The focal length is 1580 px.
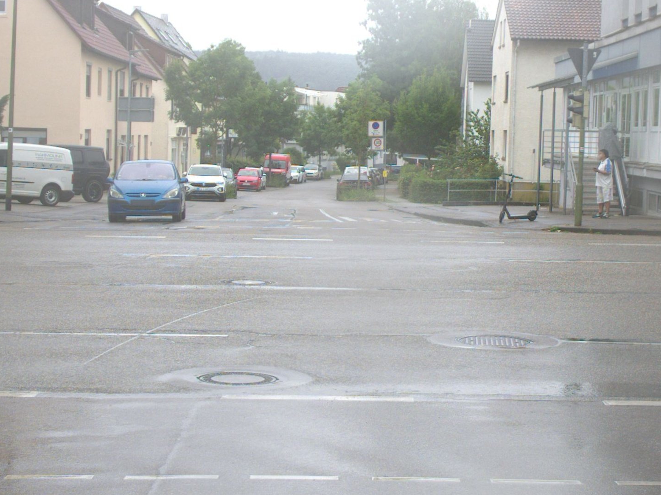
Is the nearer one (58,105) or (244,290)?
(244,290)

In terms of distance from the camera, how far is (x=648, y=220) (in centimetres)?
3693

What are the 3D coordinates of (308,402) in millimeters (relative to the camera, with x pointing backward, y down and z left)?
(-12446, 1216, 171)

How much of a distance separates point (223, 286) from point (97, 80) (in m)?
47.2

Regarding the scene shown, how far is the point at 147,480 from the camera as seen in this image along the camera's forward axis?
917 centimetres

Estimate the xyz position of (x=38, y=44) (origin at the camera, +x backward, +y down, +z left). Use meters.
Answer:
(-65.65, -8.40, 12.18)

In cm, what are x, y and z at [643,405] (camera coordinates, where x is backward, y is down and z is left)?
(-1245, 123, -247)

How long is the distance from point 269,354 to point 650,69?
30.6 m

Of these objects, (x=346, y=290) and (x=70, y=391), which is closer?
(x=70, y=391)

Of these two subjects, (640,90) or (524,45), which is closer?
(640,90)

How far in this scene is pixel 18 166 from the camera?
4682 centimetres

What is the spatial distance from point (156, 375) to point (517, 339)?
13.9 ft

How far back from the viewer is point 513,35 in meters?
79.5

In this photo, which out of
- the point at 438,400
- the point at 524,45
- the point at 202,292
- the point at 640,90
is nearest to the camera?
the point at 438,400

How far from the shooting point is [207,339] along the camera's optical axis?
618 inches

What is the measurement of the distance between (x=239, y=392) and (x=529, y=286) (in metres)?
8.86

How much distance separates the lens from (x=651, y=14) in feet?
146

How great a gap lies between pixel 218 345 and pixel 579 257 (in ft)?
37.2

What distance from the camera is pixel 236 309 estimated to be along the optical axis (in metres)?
18.1

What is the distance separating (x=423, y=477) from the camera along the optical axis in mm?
9249

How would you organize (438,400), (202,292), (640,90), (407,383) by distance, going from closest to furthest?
(438,400) < (407,383) < (202,292) < (640,90)

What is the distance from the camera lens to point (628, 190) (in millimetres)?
39543

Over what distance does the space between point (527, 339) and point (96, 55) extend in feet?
171
